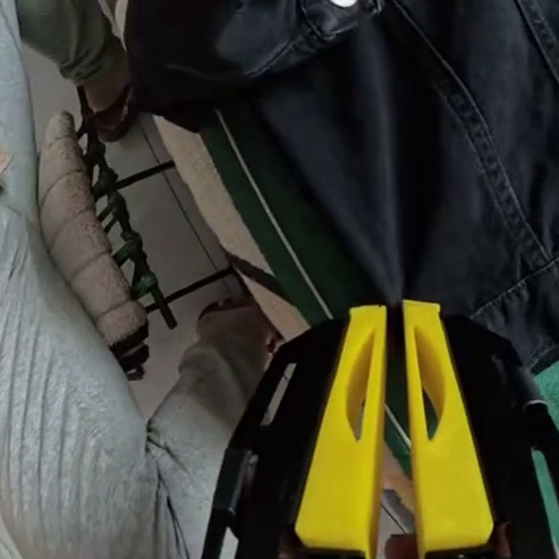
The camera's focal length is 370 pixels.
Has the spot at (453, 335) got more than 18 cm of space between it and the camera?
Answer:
No
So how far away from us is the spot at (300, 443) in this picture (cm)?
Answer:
Maybe 7.5 cm.
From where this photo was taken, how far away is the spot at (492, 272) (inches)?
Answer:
6.2 in, roughly.
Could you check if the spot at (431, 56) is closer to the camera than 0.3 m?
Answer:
Yes
